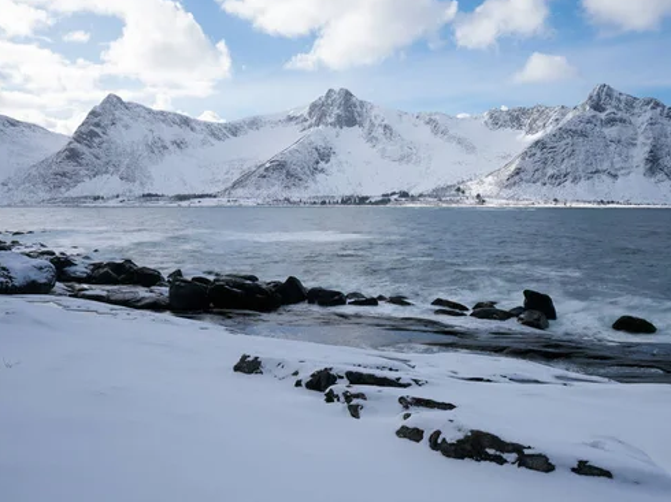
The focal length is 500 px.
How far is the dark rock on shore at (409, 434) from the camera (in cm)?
643.4
